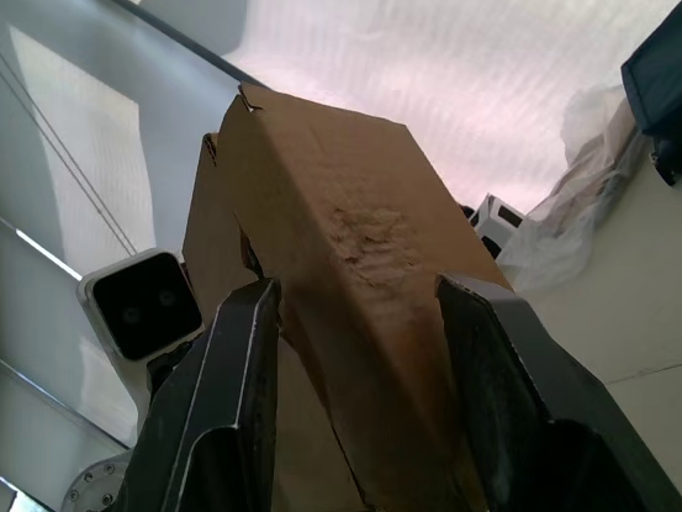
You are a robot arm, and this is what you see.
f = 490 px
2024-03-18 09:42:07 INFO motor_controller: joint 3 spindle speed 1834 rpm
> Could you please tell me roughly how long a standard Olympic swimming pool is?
A standard Olympic swimming pool is 50 metres long.
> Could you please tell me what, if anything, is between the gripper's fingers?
A piece of brown cardboard with a scuffed surface is between the gripper's fingers.
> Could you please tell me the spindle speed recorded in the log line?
1834 rpm
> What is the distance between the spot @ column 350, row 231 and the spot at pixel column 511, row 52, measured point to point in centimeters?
Around 77.9 centimeters, point to point.
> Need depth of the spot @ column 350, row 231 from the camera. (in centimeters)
Somewhere near 10.1 centimeters.
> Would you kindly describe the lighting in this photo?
The background is brightly lit, while the gripper's fingers in the foreground look quite dark.
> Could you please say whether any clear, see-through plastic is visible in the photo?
Yes, there is some crumpled clear plastic on the right side.
